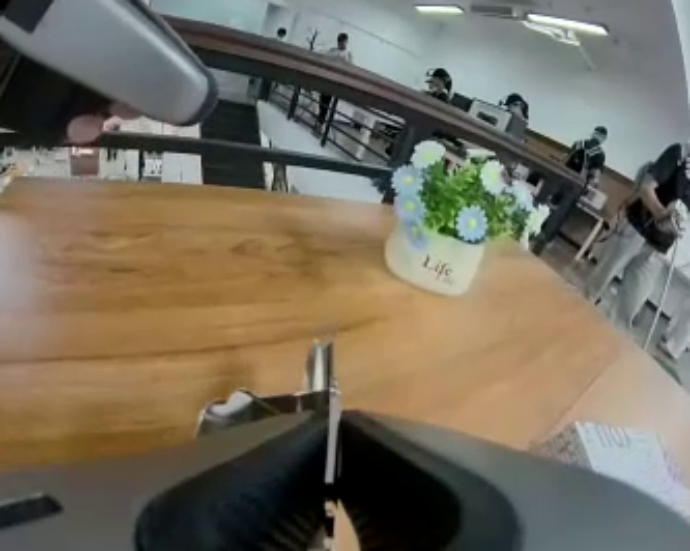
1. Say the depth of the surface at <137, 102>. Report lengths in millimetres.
86
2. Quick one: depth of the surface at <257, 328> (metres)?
0.257
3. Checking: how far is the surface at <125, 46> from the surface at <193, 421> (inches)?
7.8
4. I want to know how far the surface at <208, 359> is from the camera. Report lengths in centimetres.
21.6
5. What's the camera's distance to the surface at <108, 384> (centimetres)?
17.0
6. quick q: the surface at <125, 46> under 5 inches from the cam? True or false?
true
